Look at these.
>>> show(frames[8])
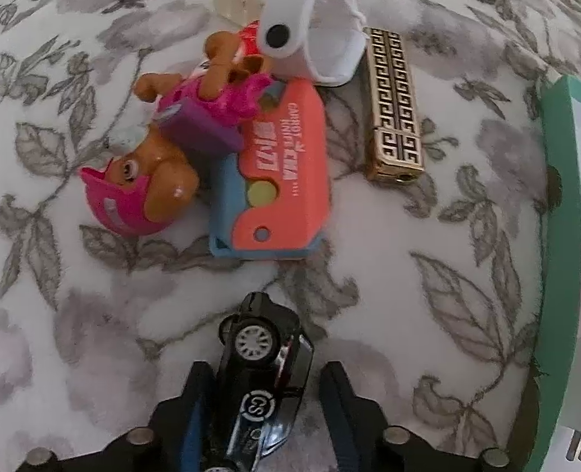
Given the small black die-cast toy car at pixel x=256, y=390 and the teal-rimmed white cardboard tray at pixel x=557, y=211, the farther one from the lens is the teal-rimmed white cardboard tray.
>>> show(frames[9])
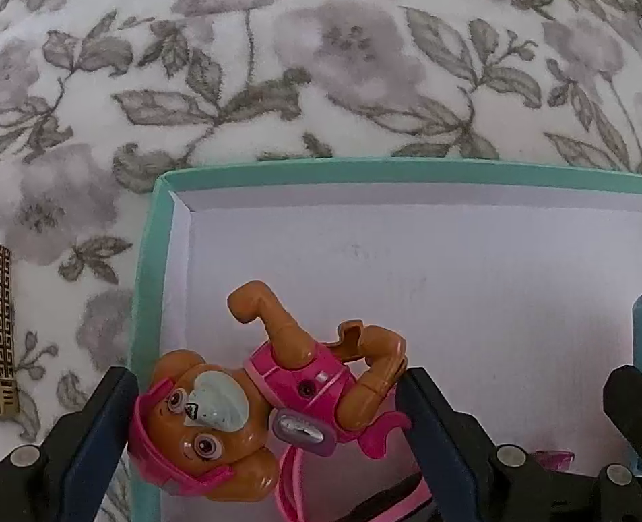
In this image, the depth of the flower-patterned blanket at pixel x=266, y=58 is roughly 0.183 m.
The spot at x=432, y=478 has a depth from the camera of 0.085 m.
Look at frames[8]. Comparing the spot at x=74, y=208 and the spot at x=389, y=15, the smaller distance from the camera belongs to the spot at x=74, y=208.
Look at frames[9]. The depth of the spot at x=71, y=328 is 0.151 m.
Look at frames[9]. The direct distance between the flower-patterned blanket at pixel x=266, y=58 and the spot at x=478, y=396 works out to 0.176 m.
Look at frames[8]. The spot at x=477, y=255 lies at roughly 0.136 m from the camera.
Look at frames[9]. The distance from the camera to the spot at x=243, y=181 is 0.143 m.
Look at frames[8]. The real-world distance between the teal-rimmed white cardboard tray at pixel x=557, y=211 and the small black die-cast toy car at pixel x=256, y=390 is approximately 0.157 m.
